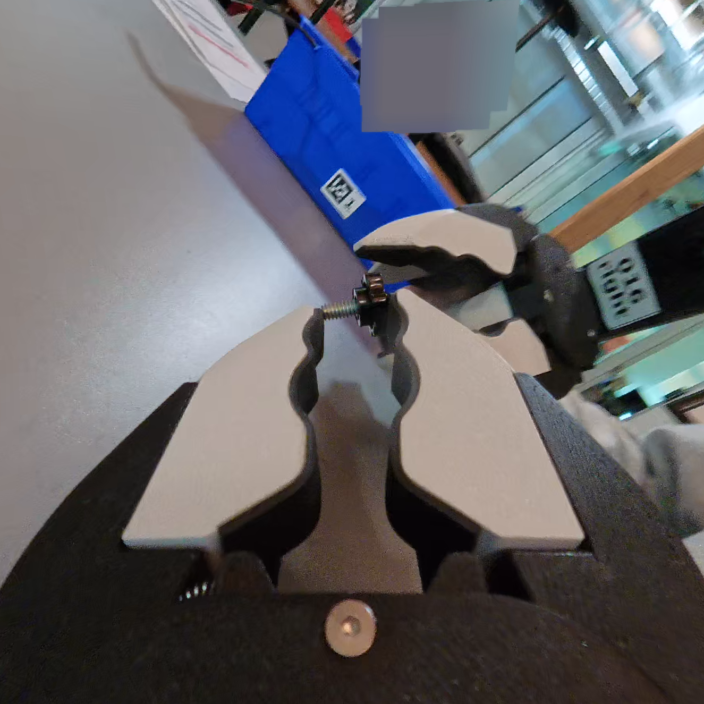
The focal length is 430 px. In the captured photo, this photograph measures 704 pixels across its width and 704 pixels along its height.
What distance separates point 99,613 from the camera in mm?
57

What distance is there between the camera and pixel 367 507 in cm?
22.6

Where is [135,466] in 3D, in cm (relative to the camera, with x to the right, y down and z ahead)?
(-3.8, 2.0, 7.6)

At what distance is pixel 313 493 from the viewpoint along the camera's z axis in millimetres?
77

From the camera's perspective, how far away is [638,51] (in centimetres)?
410.9

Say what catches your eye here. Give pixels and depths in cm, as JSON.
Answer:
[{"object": "blue bin", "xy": [344, 152], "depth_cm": 41.3}, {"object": "small black star-knob screw", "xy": [369, 305], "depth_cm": 14.2}]

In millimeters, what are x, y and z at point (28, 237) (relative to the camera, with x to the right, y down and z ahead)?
(-118, -42, 156)

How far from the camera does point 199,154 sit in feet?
0.99

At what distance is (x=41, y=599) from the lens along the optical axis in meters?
0.06

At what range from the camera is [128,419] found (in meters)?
0.15

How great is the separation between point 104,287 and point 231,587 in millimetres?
151

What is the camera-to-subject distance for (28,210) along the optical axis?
0.16 metres
